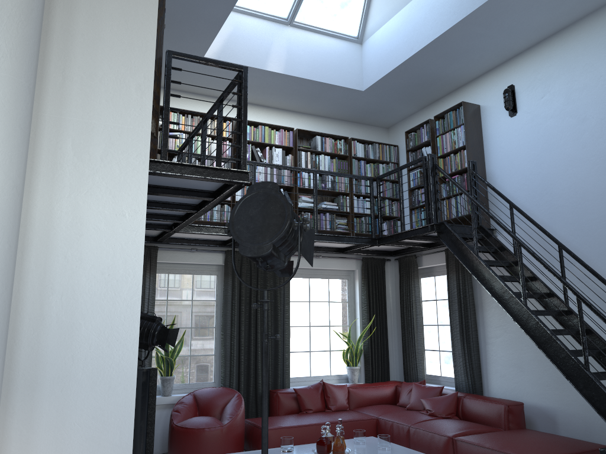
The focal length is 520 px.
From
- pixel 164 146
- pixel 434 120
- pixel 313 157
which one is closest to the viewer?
pixel 164 146

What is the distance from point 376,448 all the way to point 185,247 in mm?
3283

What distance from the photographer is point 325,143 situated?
25.1ft

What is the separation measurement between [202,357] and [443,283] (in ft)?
11.1

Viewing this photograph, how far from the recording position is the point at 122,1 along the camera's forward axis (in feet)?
6.98

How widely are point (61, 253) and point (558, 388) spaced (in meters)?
5.21

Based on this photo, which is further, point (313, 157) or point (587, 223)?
point (313, 157)

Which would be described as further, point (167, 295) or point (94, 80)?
point (167, 295)

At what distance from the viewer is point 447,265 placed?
6.85 meters

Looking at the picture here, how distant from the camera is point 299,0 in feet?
21.6

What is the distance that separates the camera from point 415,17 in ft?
20.4

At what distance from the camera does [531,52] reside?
604 centimetres

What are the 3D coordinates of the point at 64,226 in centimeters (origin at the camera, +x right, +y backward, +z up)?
(-85, -186, -7)

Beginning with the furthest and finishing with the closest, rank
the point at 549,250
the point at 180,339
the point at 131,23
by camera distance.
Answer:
the point at 180,339 → the point at 549,250 → the point at 131,23

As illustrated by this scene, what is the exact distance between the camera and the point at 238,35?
6.47 m

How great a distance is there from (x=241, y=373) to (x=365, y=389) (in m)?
1.69

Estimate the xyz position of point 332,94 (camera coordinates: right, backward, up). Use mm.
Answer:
(414, -7268, 1542)

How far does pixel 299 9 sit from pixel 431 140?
8.02 ft

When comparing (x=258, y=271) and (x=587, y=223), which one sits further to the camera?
(x=258, y=271)

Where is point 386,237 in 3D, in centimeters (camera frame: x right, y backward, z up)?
(107, -672, -40)

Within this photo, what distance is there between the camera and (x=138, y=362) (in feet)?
19.8

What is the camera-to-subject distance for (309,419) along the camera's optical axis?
5979 mm

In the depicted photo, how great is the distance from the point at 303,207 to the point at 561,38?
3.69 m
